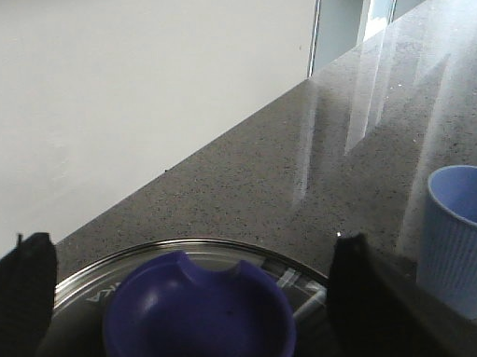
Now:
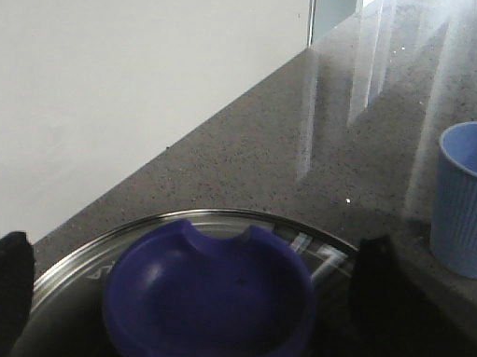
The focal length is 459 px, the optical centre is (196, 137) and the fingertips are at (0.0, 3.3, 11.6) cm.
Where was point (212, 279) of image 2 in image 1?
[203, 309]
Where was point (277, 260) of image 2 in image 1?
[263, 295]
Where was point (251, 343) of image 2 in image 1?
out of view
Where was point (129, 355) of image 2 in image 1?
out of view
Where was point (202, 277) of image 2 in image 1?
[194, 307]
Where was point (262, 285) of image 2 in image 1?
[249, 318]
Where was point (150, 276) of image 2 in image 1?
[147, 303]
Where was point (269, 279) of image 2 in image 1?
[255, 312]
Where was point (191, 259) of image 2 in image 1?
[185, 289]
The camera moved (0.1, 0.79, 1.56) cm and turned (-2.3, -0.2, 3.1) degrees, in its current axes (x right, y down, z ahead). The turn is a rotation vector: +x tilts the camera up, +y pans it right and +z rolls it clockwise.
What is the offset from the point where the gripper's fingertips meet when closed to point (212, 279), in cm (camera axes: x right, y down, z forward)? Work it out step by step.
Same point in image 1: (203, 309)
Lens distortion: small
Corrected for the turn = (203, 309) rotated by (2.3, 0.2, -3.1) degrees = (213, 288)
Shift in y = 288 − 279 = 9 px, too small to triangulate
Depth by eye ≈ 14.9 cm
Right of the camera = (x − centre x) × depth ÷ focal length = (212 − 196) × 14.9 ÷ 459 = 0.5 cm
Down from the camera = (y − centre y) × depth ÷ focal length = (279 − 137) × 14.9 ÷ 459 = 4.6 cm
Offset = (right, down, depth) − fingertips = (0.5, 4.6, 14.9) − (0.0, 3.3, 11.6) = (0.5, 1.3, 3.3) cm
Between the fingers? no
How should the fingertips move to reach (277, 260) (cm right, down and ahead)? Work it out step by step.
Same point in image 1: (263, 295)
Lens distortion: small
Corrected for the turn = (263, 295) rotated by (2.3, 0.2, -3.1) degrees = (272, 271)
Shift in y = 271 − 260 = 11 px
Pixels from centre = 271 − 137 = 134 px
Depth = (focal length × move down − pixels from centre × move ahead) ÷ shift = (459 × 0.79 − 134 × 1.56) ÷ 11 = (362.61 − 209.04) ÷ 11 = 153.57 ÷ 11 = 14.0 cm
Right of the camera = (x − centre x) × depth ÷ focal length = (277 − 196) × 14.0 ÷ 459 = 2.5 cm
Down from the camera = (y − centre y) × depth ÷ focal length = (260 − 137) × 14.0 ÷ 459 = 3.8 cm
Offset = (right, down, depth) − fingertips = (2.5, 3.8, 14.0) − (0.0, 3.3, 11.6) = (2.5, 0.5, 2.4) cm
Between the fingers? no
